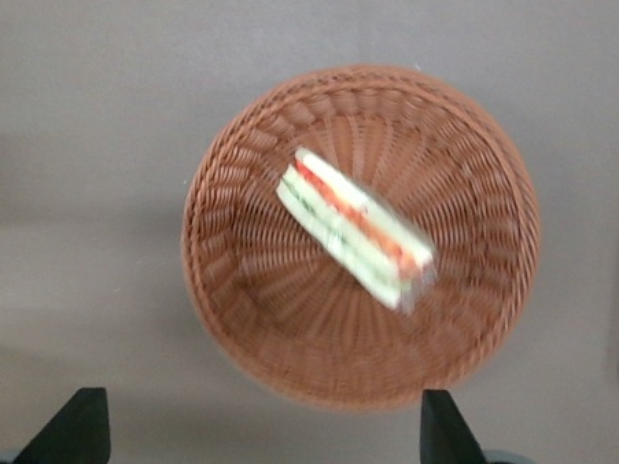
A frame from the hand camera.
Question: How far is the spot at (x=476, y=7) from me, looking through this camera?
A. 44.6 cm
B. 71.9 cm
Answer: A

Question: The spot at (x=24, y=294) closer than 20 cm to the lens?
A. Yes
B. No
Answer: B

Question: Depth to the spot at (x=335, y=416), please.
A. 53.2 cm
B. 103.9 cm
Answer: A

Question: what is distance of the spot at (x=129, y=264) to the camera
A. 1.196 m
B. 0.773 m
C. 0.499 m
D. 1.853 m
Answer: C

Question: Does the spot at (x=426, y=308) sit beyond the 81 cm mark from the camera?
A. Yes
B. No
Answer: B

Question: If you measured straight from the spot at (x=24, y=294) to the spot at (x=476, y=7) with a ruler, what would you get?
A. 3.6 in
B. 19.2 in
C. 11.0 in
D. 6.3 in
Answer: B

